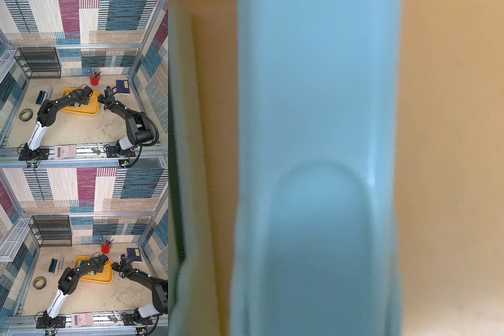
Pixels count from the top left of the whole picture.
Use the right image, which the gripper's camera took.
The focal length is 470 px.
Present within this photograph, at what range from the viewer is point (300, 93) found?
0.06 metres

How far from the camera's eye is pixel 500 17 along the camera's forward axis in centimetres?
11.4

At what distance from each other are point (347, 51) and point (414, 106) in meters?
0.06

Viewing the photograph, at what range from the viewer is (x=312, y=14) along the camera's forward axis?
6.0cm

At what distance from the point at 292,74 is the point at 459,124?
0.222 feet

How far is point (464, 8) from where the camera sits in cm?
11.4

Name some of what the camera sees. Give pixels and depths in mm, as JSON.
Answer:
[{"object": "mint green pruning plier", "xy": [322, 70], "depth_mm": 61}]

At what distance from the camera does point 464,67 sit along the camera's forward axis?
0.12 meters

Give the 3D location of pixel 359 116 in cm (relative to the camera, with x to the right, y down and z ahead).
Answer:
(0.3, -0.7, 6.2)

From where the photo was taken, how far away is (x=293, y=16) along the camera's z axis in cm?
6.0

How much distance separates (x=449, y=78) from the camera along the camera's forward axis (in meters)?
0.12

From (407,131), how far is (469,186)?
0.066 ft

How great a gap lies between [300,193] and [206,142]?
0.227ft

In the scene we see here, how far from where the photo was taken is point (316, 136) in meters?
0.06

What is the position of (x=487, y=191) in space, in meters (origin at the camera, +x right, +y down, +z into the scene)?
(0.038, 0.005, 0.120)
